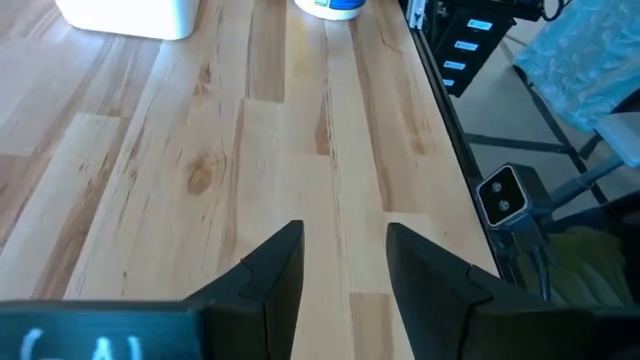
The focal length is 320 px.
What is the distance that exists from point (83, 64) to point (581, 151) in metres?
2.349

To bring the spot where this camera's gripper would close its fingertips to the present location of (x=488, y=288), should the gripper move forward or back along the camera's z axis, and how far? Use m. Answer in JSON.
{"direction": "back", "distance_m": 0.045}

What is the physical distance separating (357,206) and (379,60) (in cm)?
22.7

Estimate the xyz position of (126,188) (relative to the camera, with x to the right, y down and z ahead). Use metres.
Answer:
(-0.149, 0.004, 0.244)

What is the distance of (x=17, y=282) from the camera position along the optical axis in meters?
0.195

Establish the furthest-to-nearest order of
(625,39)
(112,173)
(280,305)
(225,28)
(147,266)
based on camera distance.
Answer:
(625,39) → (225,28) → (112,173) → (147,266) → (280,305)

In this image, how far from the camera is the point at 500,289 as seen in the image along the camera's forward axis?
0.210 feet

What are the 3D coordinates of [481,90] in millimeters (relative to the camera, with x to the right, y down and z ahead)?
(1017, -590, 2054)

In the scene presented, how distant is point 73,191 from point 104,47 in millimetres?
174

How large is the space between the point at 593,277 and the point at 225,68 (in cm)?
62.3

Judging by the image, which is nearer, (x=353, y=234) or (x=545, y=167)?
(x=353, y=234)

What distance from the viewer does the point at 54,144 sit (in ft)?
0.828

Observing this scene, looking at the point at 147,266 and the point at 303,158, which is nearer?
the point at 147,266

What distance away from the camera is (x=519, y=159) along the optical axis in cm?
173.8

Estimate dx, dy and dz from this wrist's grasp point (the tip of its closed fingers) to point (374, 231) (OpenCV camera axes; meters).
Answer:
(0.033, 0.021, 0.158)

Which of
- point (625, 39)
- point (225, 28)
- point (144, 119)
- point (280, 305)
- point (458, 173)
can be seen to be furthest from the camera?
point (625, 39)

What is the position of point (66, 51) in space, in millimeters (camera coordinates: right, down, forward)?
(-248, -128, 311)

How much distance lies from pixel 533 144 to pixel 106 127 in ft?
6.900

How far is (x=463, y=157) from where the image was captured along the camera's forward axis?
1.113 feet

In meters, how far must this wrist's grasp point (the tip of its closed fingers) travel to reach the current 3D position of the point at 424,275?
0.035

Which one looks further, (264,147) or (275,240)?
(264,147)

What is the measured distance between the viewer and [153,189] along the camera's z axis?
0.815 ft

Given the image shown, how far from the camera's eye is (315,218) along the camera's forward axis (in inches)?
10.37

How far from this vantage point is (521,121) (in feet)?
6.376

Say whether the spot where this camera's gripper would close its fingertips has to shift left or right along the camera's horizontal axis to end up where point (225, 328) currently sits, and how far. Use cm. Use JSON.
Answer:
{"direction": "left", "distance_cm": 2.1}

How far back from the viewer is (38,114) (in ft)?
0.868

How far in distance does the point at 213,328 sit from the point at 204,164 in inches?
9.97
